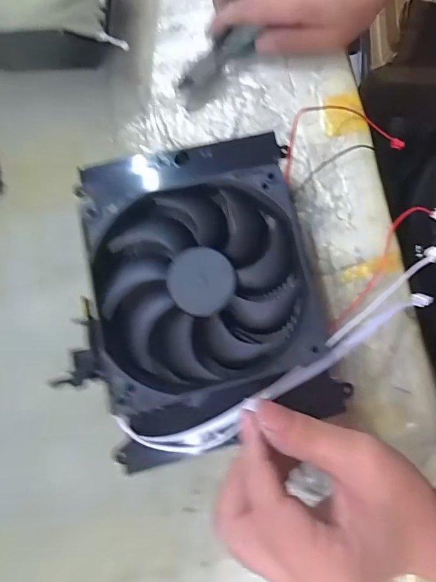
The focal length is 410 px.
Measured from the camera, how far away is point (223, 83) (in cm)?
33.3

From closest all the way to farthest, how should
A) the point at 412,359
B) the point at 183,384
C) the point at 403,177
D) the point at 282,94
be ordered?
the point at 183,384 → the point at 412,359 → the point at 282,94 → the point at 403,177

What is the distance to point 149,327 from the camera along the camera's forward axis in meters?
0.251

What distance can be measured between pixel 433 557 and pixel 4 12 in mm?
477

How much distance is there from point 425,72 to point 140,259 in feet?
2.189

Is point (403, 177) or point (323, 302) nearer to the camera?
point (323, 302)

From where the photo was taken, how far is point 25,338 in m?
0.358

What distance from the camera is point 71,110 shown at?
369 millimetres

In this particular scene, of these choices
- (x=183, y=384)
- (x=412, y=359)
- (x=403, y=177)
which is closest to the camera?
(x=183, y=384)

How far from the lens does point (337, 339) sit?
0.247m

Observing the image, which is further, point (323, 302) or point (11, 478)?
point (11, 478)

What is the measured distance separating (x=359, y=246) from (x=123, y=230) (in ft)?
0.560

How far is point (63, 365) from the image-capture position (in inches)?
13.69

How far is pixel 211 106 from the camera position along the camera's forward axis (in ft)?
1.101

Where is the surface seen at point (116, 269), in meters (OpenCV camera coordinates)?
(-0.052, -0.017, 0.252)

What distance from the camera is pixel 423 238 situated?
0.347 metres

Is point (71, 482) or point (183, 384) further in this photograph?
point (71, 482)

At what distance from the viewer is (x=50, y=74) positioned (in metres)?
0.377

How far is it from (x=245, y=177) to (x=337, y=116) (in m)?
0.130

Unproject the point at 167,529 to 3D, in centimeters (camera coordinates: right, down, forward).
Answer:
(-2.6, 15.9, 32.4)

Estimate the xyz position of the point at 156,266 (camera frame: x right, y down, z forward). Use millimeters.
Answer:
(-30, -18, 249)

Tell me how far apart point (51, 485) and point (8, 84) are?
12.98 inches

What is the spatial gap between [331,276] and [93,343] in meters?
0.169
